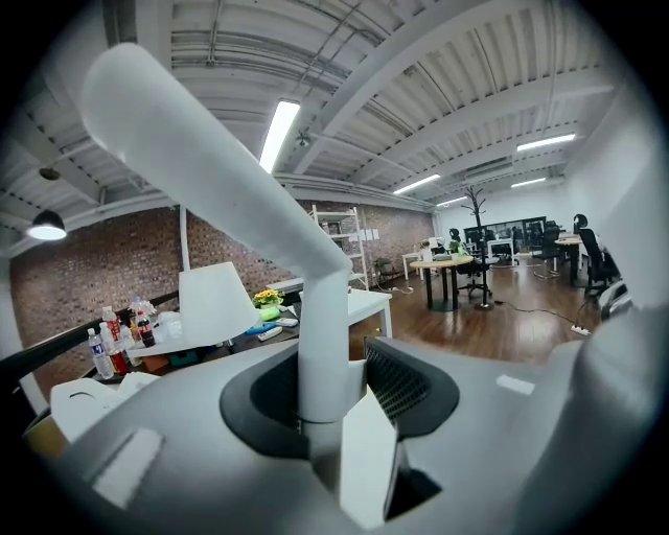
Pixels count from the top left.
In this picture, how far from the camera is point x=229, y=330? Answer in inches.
12.3in

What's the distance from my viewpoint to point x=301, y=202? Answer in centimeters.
323.4cm

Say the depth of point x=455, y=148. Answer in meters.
2.583m

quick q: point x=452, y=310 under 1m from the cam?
no

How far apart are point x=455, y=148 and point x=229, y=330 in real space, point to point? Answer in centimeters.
461.2cm

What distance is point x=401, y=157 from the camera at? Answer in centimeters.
254.4cm

